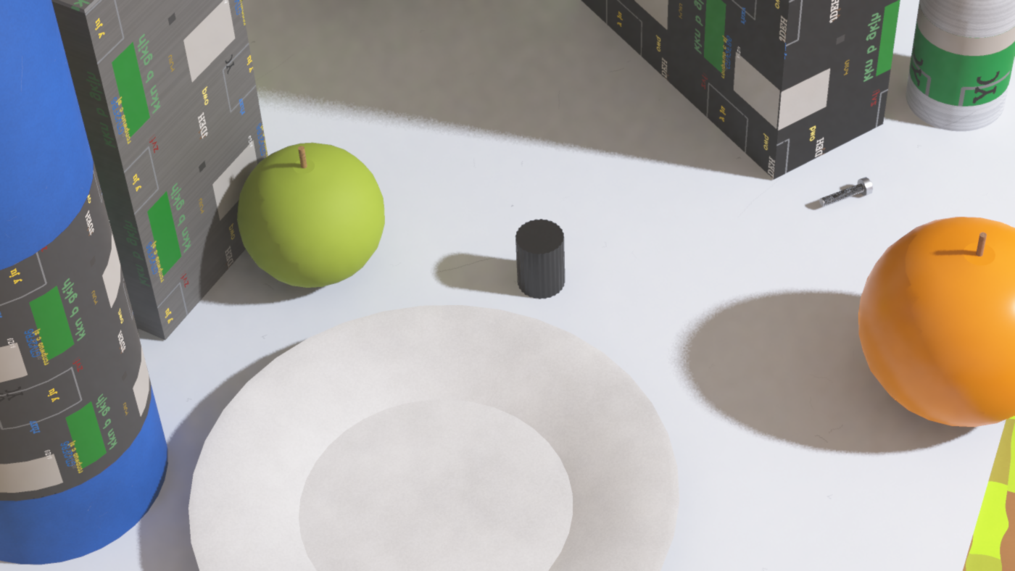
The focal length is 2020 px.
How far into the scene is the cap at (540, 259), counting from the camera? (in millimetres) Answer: About 813 millimeters
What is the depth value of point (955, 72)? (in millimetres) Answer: About 864 millimeters
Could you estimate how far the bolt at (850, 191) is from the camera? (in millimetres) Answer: About 859 millimeters
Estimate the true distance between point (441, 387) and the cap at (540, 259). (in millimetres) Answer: About 67 millimeters
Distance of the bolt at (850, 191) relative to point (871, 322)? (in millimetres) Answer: About 119 millimeters
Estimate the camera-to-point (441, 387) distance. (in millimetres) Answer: About 793 millimeters
